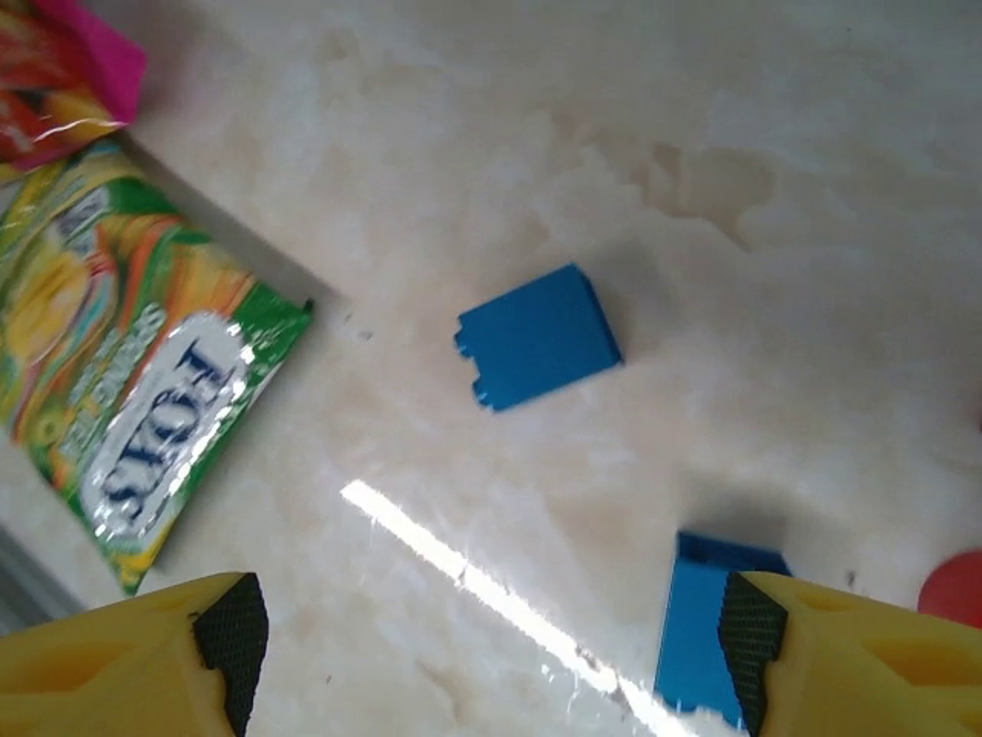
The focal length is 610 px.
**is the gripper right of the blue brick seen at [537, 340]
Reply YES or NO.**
NO

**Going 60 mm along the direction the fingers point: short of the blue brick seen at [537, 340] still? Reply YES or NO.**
YES

